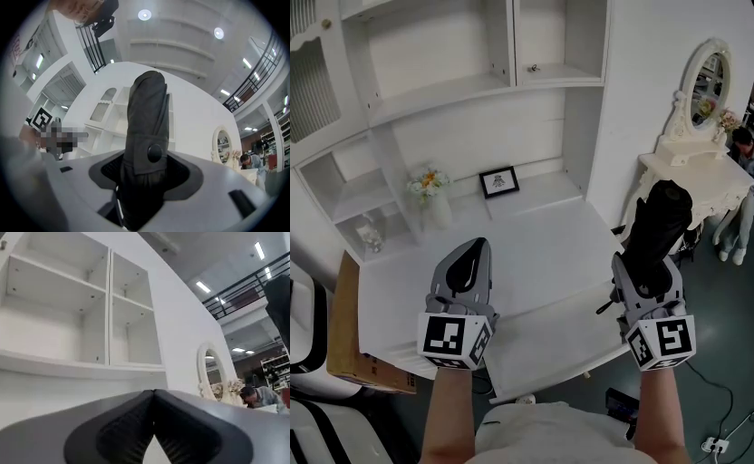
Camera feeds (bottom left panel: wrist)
- Checking: how far is pixel column 134, row 307 from my camera right now?
- about 0.745 m
- I need to know which is nearer the camera, pixel column 126, row 247 or pixel column 142, row 438.
- pixel column 142, row 438
- How far is pixel column 98, row 397 from where the picture was taken?
- about 0.717 m
- How far back from the lens is pixel column 209, row 291?
- about 5.822 m
- Which object lies further away from the lens, pixel column 114, row 261 or pixel column 20, row 236?
- pixel column 114, row 261
- Judging from the image, how far is pixel column 134, row 307 from pixel column 20, row 236?
- about 0.568 m
